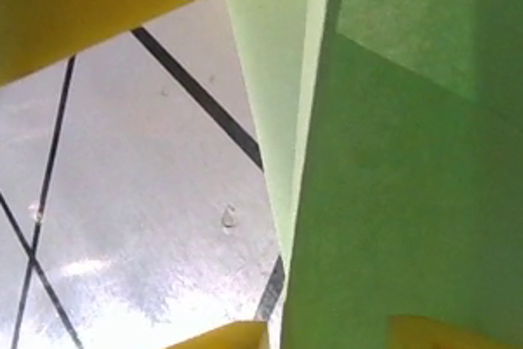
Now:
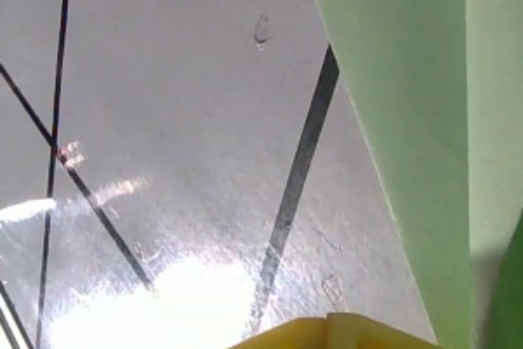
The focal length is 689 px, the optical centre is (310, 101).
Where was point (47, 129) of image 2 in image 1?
[27, 240]
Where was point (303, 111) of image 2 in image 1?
[258, 293]
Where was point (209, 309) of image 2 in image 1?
out of view
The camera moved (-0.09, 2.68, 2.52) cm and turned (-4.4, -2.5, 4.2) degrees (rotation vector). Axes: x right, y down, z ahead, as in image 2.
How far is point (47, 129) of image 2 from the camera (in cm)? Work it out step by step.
Match in image 1: (27, 240)
Lens distortion: small
Without the rotation = (27, 240) rotated by (4.4, 2.5, -4.2) degrees = (74, 202)
Disparity in y = 202 − 129 = 73 px
Pixels from centre = 202 − 101 = 101 px
Depth = (focal length × move down − pixels from centre × move ahead) / disparity = (689 × 2.68 − 101 × 2.52) / 73 = (1846.52 − 254.52) / 73 = 1592 / 73 = 21.8 cm
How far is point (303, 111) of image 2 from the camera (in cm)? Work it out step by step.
Match in image 1: (258, 293)
Lens distortion: small
Without the rotation = (258, 293) rotated by (4.4, 2.5, -4.2) degrees = (301, 239)
Disparity in y = 239 − 111 = 128 px
Pixels from centre = 239 − 101 = 138 px
Depth = (focal length × move down − pixels from centre × move ahead) / disparity = (689 × 2.68 − 138 × 2.52) / 128 = (1846.52 − 347.76) / 128 = 1498.76 / 128 = 11.7 cm
